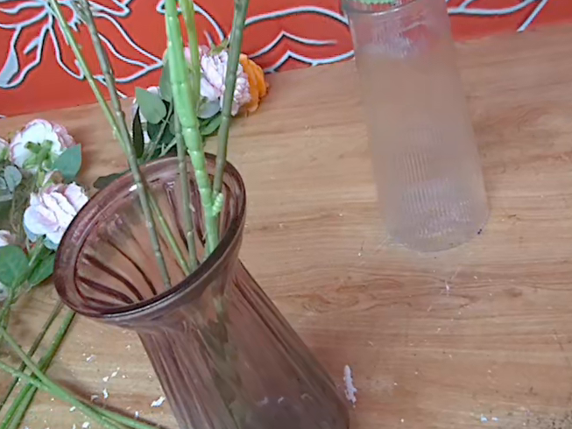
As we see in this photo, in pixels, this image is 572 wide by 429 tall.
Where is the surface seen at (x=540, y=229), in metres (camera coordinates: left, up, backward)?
(-0.196, -0.010, -0.476)

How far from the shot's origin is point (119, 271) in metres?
0.300

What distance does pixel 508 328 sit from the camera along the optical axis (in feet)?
1.401

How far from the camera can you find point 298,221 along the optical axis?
1.852 ft

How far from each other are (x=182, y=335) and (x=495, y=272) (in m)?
0.280

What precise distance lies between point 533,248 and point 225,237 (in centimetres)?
30.4

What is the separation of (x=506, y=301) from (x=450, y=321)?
4.2 cm

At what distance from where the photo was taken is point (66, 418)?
0.485 meters

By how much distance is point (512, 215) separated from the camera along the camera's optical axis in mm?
493

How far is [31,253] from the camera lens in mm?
595

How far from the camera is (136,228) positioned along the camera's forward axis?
1.008ft

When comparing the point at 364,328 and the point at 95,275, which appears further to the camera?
the point at 364,328

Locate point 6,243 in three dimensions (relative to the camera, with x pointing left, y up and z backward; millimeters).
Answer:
(295, -28, -599)

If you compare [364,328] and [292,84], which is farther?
[292,84]

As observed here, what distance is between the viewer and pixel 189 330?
0.884 ft

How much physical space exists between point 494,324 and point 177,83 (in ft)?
1.002

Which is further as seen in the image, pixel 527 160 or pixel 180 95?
pixel 527 160
